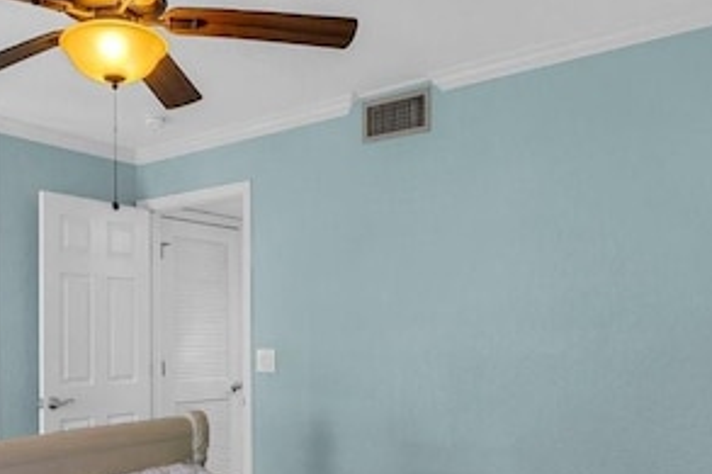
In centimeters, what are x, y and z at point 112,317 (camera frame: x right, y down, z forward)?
(-139, 45, 410)

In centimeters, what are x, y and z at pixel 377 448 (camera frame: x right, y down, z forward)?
(10, 100, 352)

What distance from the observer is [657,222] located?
3062 mm

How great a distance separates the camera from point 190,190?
4342 mm

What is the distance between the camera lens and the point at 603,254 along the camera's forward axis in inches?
124

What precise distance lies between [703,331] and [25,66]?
2859 mm

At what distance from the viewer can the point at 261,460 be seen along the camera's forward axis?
3.85 metres

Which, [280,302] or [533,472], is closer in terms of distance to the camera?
[533,472]

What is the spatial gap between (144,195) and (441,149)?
194 cm

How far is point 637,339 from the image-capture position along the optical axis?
303cm

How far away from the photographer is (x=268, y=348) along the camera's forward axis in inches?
154

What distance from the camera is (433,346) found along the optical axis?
3.45 metres

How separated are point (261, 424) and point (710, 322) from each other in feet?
6.89

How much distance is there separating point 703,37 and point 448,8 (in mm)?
921

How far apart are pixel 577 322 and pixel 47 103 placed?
2645 mm

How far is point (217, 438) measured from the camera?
15.8 feet

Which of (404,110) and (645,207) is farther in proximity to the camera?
(404,110)

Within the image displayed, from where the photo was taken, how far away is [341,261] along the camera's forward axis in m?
3.76

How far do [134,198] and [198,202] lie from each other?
50 cm

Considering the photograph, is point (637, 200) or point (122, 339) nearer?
point (637, 200)

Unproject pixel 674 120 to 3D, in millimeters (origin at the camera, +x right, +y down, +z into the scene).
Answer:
(1132, -402, 3083)
